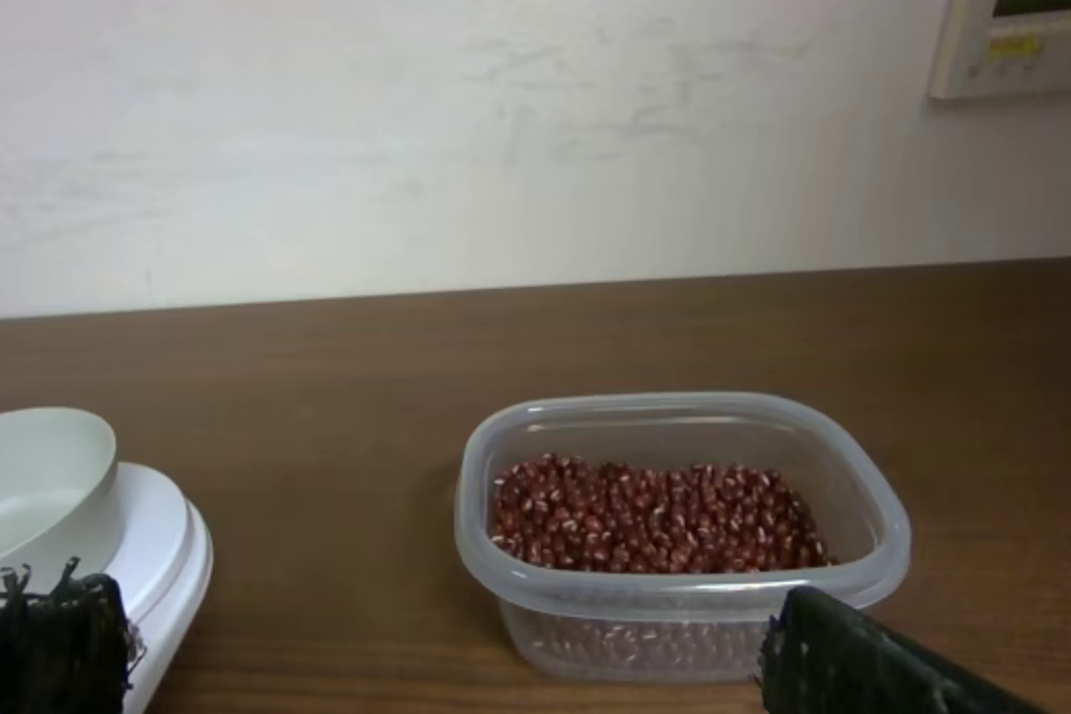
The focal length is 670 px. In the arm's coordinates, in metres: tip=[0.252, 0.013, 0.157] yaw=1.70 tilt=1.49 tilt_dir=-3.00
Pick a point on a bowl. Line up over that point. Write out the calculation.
Bowl: at (601, 626)
Going straight down, the gripper lands: below the image
Gap right in the image ≈ 0.039 m
Gap up in the image ≈ 0.098 m
Image right, in the arm's axes = (cos(yaw), sin(yaw)) = (cos(1.70), sin(1.70)) = (-0.129, 0.992)
Image up, in the arm's axes = (-sin(yaw), cos(yaw)) = (-0.992, -0.129)
Move = gap right × image right + gap up × image up = 0.039 × (-0.129, 0.992) + 0.098 × (-0.992, -0.129) = (-0.102, 0.026) m
Target = tip + move = (0.252, 0.013) + (-0.102, 0.026) = (0.150, 0.039) m
Length of the move = √((-0.102)² + 0.026²) = 0.105 m
Lined up to begin with (within 0.02 m)? 0.105 ≥ 0.02, so no
